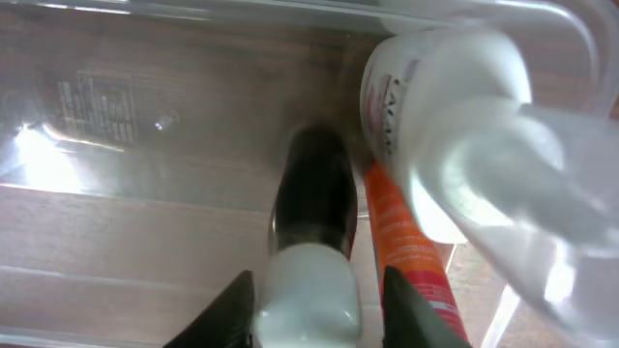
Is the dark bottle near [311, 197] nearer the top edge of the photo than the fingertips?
yes
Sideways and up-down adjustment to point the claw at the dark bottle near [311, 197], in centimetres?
0.2 cm to the right, 1.5 cm up
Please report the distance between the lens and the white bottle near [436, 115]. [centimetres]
7.7 cm
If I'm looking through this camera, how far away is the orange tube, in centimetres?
13.1 cm
